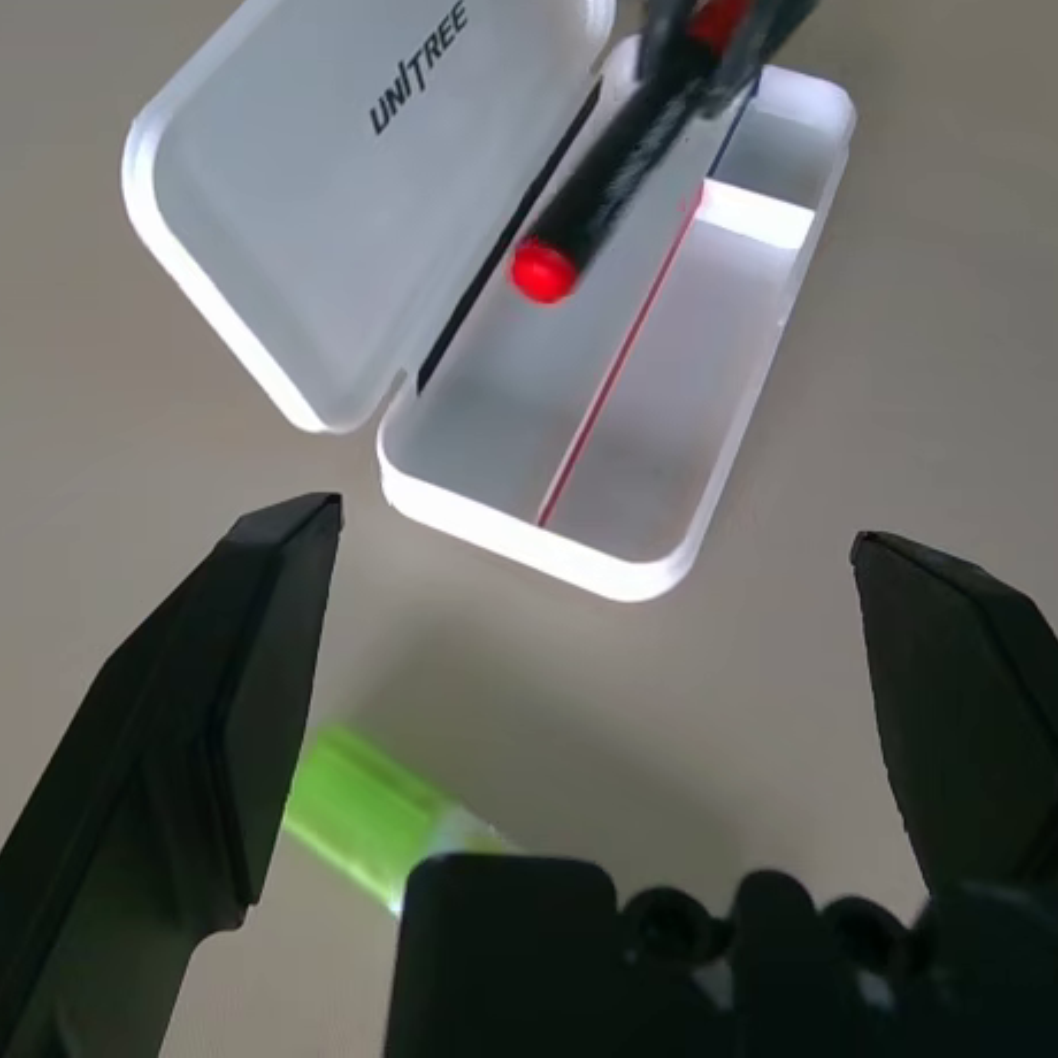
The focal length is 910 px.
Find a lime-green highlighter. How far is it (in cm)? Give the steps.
Position in the image: (362, 810)
Edge pixels: (354, 879), (423, 779)
Apparent size = sqrt((423 - 354)**2 + (879 - 779)**2) = 121 px
Real size ~ 2.6 cm
Depth = focal length * real size / apparent size = 910 * 2.6 / 121 = 19.6 cm
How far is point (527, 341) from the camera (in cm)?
26.3
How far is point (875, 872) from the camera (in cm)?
19.8
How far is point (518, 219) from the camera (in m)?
0.28
